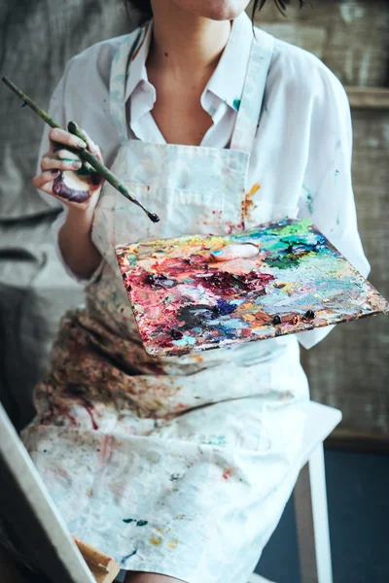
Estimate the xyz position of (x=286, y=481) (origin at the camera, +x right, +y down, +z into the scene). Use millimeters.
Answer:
(132, 274, 978)

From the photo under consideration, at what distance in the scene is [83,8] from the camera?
3.79 feet

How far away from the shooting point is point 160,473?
2.92ft

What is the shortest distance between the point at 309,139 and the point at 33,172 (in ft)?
1.86

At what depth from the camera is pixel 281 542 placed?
5.09ft

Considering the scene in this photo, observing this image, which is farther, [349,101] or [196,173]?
[349,101]

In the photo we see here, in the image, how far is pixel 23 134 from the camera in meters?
1.26

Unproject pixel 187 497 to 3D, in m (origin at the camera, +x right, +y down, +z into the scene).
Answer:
(-0.01, 0.26, 0.85)

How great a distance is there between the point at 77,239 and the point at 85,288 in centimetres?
8

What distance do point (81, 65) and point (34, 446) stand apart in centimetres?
59

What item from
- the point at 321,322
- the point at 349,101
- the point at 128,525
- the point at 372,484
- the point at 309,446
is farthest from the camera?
the point at 372,484

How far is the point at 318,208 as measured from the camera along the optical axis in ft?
3.34

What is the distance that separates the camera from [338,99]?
963 mm

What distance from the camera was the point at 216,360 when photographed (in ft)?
3.21

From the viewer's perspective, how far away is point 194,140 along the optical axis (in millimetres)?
994

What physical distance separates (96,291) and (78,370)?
0.41ft

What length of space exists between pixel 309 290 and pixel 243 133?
12.0 inches

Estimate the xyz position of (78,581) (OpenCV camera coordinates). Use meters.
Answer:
(-0.10, 0.24, 0.56)

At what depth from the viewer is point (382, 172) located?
137 centimetres

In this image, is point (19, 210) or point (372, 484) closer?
point (19, 210)

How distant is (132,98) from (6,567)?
0.65 metres

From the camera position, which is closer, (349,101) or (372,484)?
(349,101)

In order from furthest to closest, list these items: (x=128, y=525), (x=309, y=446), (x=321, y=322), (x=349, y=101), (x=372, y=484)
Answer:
(x=372, y=484)
(x=349, y=101)
(x=309, y=446)
(x=128, y=525)
(x=321, y=322)
